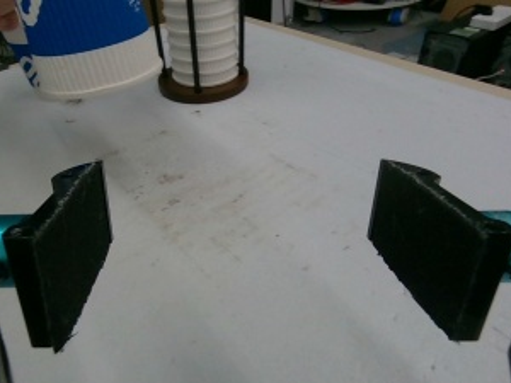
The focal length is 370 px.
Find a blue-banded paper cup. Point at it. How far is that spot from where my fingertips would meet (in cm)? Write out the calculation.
Where the fingertips would meet: pixel (240, 225), depth: about 11.2 cm
Blue-banded paper cup: pixel (92, 40), depth: about 19.6 cm
Forward = object depth - fingertip depth = 19.6 - 11.2 = 8.4 cm
Right of the fingertips: about -7.2 cm
Down from the fingertips: about -9.4 cm
Distance = sqrt(forward^2 + right^2 + down^2) = sqrt(8.4^2 + (-7.2)^2 + (-9.4)^2) = 14.5 cm
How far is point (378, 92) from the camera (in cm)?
39.5
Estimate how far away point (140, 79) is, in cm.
21.2
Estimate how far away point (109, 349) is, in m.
0.195
